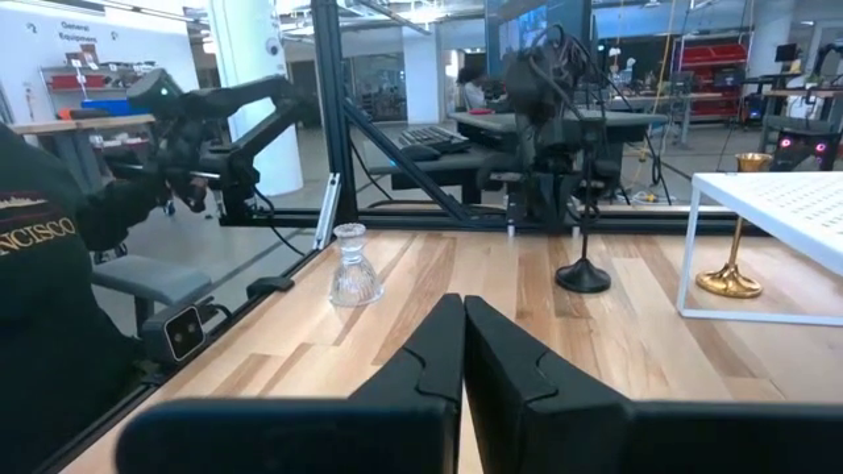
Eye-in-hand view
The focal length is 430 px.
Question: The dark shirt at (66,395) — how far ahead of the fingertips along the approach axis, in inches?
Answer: 8.4 in

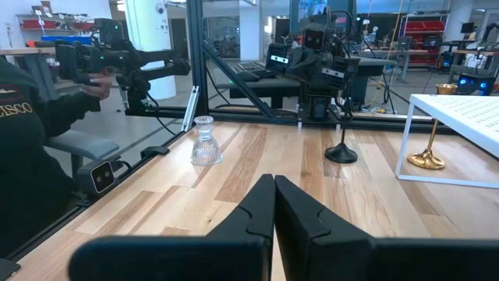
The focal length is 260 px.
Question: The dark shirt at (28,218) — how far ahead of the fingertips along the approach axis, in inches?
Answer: 8.5 in

